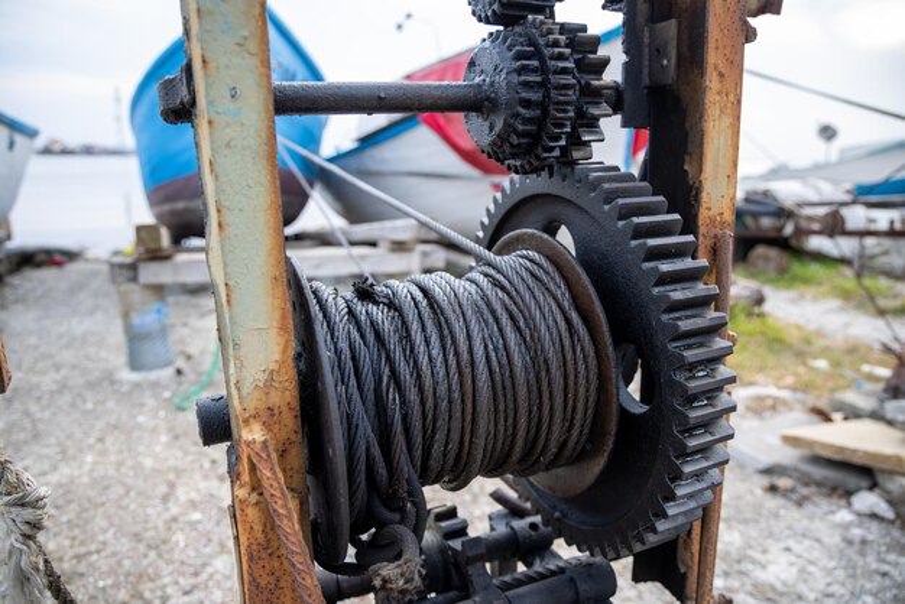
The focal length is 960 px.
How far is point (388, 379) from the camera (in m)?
1.133
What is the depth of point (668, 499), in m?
1.143
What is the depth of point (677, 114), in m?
1.232
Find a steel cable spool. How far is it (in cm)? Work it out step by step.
Position in the image: (448, 390)
Endpoints: (312, 463), (602, 312)
Span in pixels = sqrt((602 - 312)^2 + (463 - 312)^2) = 327 px
Real span: about 39.8 cm
Depth = focal length * real span / span in pixels = 960 * 39.8 / 327 = 116.8 cm
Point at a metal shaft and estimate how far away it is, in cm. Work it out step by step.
Position in the image: (378, 97)
Endpoints: (273, 97), (490, 97)
Span in pixels = 490 - 273 = 217 px
Real span: about 26.4 cm
Depth = focal length * real span / span in pixels = 960 * 26.4 / 217 = 116.8 cm
